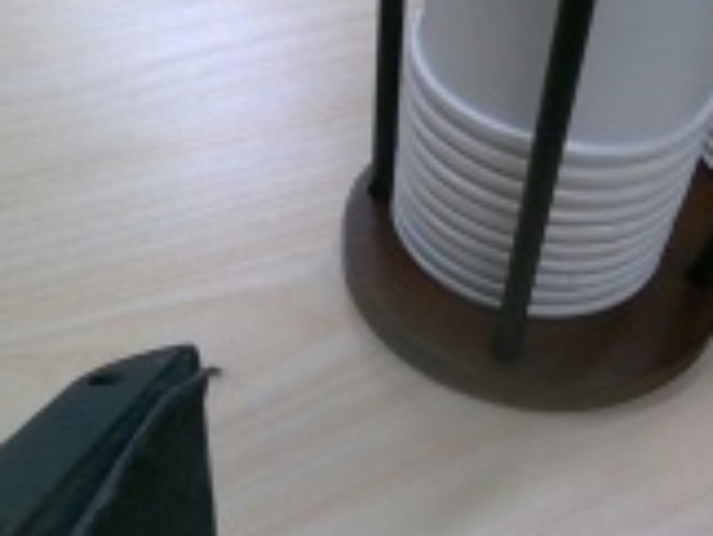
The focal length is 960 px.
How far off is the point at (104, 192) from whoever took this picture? 283 mm
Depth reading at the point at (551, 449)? 225 mm
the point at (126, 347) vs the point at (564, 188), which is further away The point at (126, 347)
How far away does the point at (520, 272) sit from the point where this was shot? 210 mm
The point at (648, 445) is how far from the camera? 227 mm
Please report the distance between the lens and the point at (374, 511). 211 mm
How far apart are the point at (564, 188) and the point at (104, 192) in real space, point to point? 137 mm
